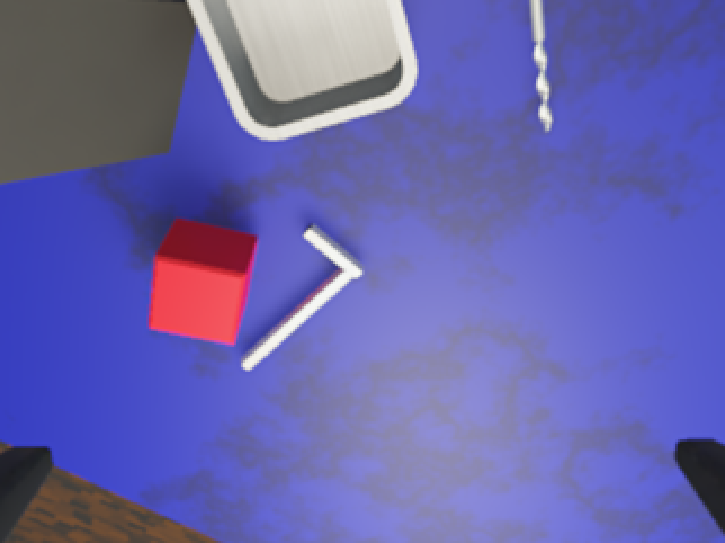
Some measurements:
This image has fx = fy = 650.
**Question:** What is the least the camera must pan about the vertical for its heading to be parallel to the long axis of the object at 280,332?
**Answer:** Approximately 43°.

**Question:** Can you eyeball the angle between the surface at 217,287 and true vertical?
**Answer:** Approximately 90°.

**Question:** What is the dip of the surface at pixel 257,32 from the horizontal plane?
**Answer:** Approximately 0°.

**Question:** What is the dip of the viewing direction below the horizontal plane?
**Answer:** Approximately 59°.

